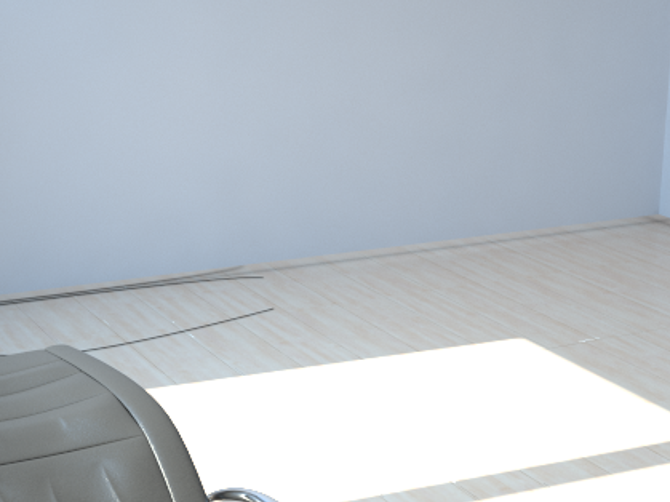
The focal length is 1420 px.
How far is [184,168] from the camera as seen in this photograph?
6671 mm

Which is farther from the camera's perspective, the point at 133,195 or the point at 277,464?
the point at 133,195

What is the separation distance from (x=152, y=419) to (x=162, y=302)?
128 inches

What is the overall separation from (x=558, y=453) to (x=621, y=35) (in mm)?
3491

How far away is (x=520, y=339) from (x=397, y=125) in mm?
1606

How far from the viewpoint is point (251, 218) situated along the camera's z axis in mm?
6878

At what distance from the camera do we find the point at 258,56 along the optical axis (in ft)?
22.0

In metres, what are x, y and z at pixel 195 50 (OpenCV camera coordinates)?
(-0.61, -0.89, 6.57)

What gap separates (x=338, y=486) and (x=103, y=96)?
102 inches

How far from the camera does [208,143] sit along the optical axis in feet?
22.0

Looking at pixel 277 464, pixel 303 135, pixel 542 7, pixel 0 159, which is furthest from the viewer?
pixel 542 7

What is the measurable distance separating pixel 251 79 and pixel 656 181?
2536 millimetres

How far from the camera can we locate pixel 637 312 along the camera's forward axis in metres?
6.32

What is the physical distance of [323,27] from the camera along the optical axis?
682 centimetres

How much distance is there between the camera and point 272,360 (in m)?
5.69

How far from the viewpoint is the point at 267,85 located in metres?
6.76

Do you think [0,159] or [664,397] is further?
[0,159]

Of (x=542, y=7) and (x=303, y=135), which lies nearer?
(x=303, y=135)

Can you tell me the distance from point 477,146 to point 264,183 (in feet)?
3.90

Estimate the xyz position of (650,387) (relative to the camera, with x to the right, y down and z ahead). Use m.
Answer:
(1.21, 0.52, 5.37)

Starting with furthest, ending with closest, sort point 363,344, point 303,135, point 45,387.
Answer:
point 303,135 > point 363,344 > point 45,387

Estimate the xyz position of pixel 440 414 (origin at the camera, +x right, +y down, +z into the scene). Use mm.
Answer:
(379, 591, 5104)

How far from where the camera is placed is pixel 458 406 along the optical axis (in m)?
5.18
